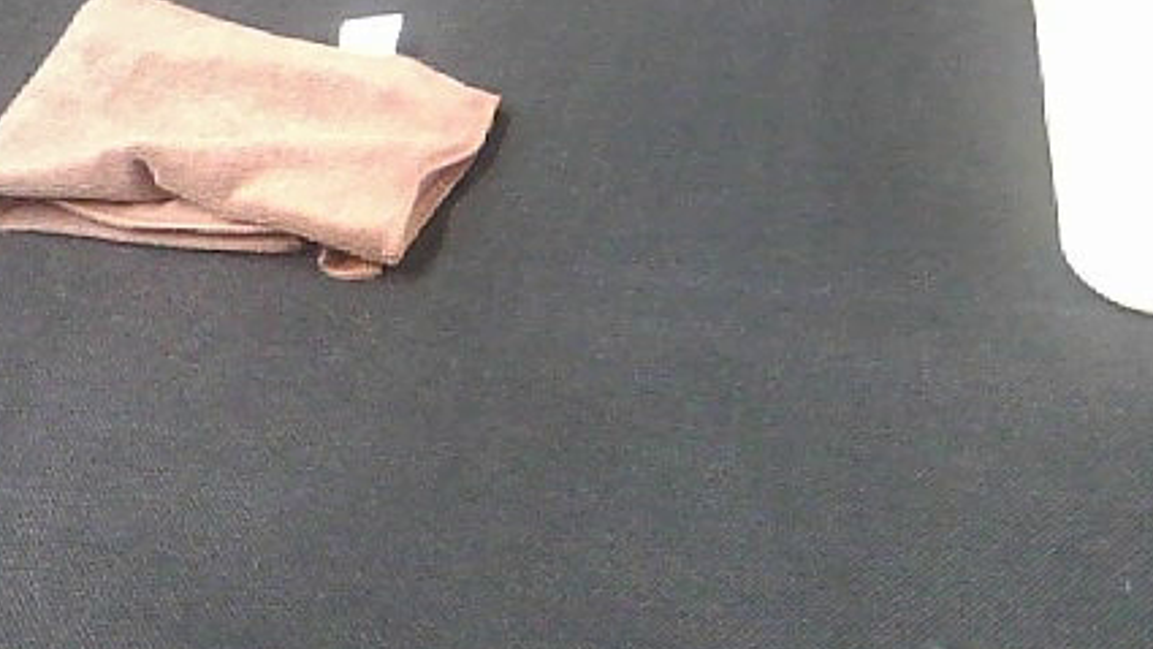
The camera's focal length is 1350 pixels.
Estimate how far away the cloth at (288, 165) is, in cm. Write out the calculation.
Real size ≈ 18.0 cm
Endpoints: (16, 96), (437, 203)
Size in pixels = √((437 - 16)² + (203 - 96)²) = 434 px
Distance = focal length · real size / size in pixels = 1350 · 18.0 / 434 = 56.0 cm
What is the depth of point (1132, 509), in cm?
41.8
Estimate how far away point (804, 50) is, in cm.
57.3
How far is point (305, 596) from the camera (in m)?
0.415
